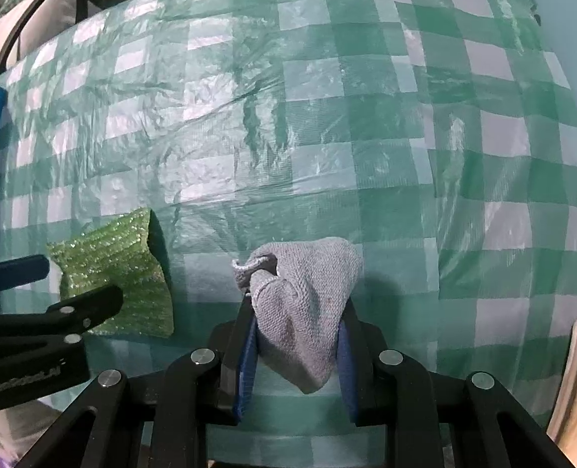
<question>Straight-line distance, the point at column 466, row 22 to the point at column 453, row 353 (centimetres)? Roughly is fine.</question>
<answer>23 cm</answer>
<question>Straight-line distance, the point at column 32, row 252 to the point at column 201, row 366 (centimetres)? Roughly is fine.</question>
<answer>25 cm</answer>
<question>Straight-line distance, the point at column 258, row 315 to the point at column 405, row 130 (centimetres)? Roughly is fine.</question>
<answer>13 cm</answer>
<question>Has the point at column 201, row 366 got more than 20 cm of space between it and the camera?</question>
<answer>No</answer>
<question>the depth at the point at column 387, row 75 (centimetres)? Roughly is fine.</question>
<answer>17 cm</answer>
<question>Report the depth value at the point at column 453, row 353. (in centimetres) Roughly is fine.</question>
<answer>15 cm</answer>
